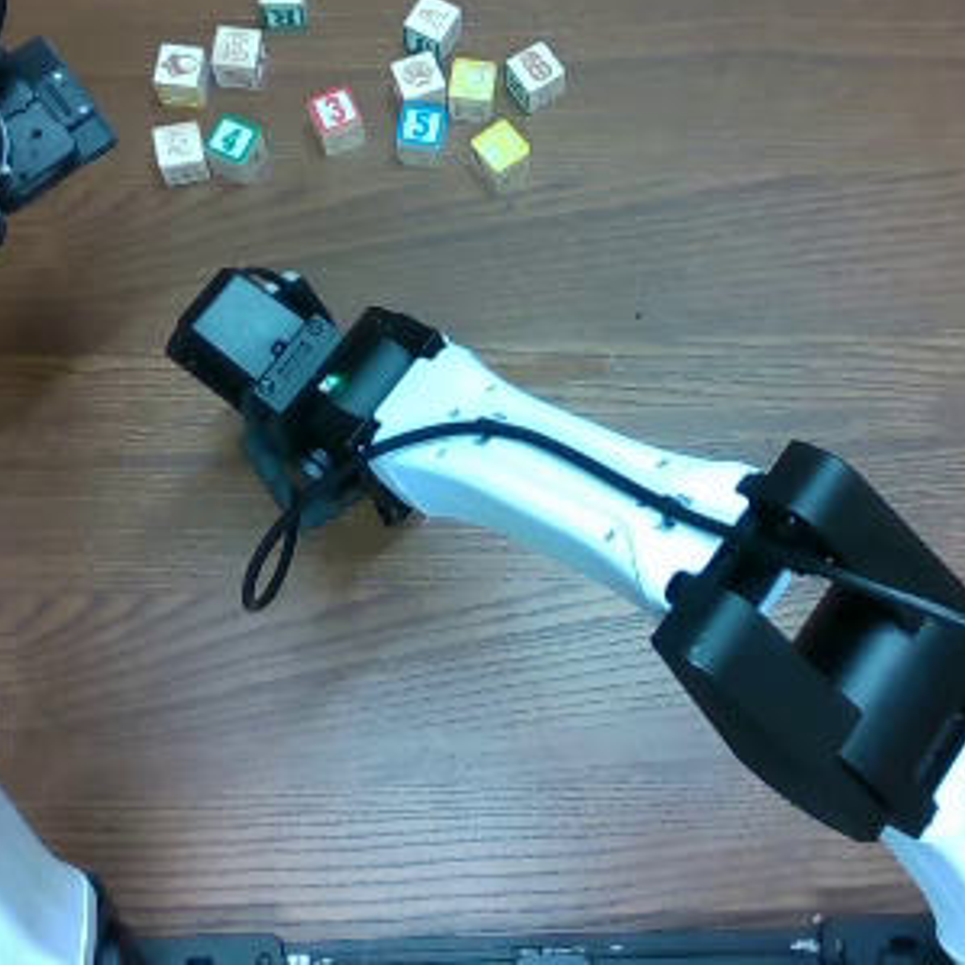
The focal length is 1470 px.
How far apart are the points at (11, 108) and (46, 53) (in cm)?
4.7
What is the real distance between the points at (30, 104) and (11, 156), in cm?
3.0
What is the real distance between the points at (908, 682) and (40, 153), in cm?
47.5
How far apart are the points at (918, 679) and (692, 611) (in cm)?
9.1
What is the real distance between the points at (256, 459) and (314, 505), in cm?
4.1
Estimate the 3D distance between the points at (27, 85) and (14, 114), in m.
0.016
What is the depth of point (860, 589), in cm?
53.9
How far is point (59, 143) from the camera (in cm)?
72.7
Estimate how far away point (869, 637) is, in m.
0.525
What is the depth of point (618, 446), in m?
0.555
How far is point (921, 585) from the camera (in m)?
0.516
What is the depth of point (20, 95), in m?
0.726
